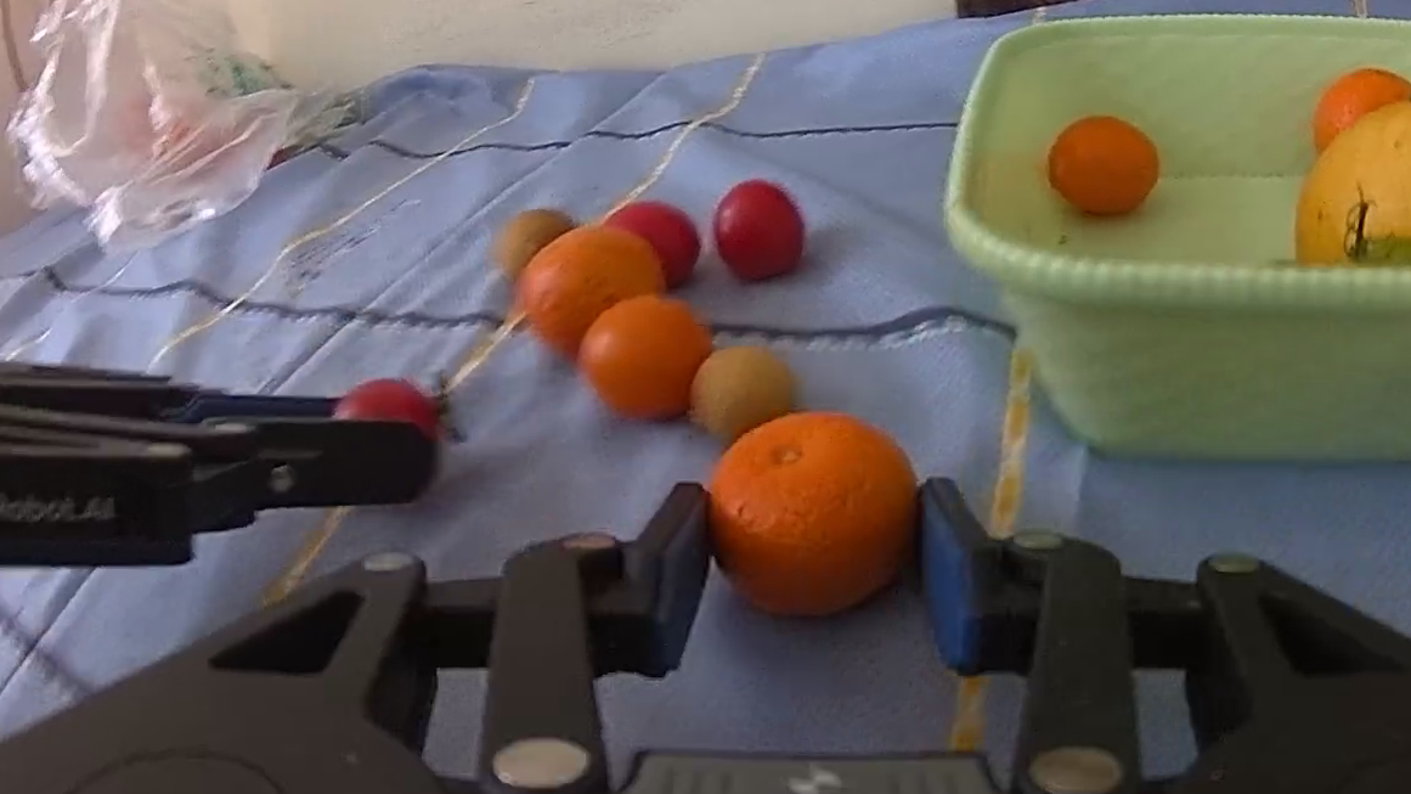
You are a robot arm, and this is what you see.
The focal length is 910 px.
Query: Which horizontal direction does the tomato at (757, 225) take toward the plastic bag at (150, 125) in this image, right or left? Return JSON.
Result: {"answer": "left"}
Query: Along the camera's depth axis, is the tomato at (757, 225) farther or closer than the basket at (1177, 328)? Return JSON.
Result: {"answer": "farther"}
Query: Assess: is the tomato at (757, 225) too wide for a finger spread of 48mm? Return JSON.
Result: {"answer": false}
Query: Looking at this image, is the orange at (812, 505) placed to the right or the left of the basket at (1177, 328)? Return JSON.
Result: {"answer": "left"}
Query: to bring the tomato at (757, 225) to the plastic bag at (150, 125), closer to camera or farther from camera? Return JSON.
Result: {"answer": "farther"}
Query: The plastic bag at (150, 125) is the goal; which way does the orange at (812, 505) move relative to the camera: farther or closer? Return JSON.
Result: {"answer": "farther"}
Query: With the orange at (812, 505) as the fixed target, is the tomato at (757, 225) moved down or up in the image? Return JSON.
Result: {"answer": "down"}
